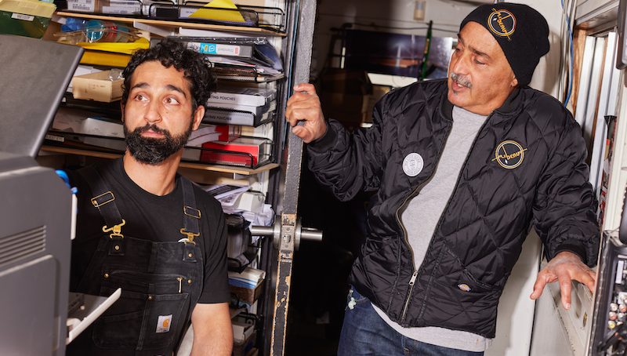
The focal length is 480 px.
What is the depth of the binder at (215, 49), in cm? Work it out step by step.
Edges: (187, 47), (252, 52)
Physical size ≈ 26.7 cm
Size in the image = √((252 − 187)² + (52 − 47)²) = 65 px
Distance from the camera = focal length × physical size / size in the image = 480 × 26.7 / 65 = 197.2 cm
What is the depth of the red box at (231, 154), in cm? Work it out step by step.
Edges: (201, 148), (270, 154)
Physical size ≈ 29.6 cm
Size in the image = √((270 − 201)² + (154 − 148)²) = 69 px
Distance from the camera = focal length × physical size / size in the image = 480 × 29.6 / 69 = 205.9 cm
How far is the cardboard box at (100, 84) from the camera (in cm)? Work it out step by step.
Edges: (72, 83), (122, 83)
Physical size ≈ 21.1 cm
Size in the image = 122 − 72 = 50 px
Distance from the camera = focal length × physical size / size in the image = 480 × 21.1 / 50 = 202.6 cm
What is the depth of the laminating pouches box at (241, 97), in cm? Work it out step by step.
Edges: (211, 94), (275, 98)
Physical size ≈ 26.9 cm
Size in the image = √((275 − 211)² + (98 − 94)²) = 64 px
Distance from the camera = focal length × physical size / size in the image = 480 × 26.9 / 64 = 201.8 cm
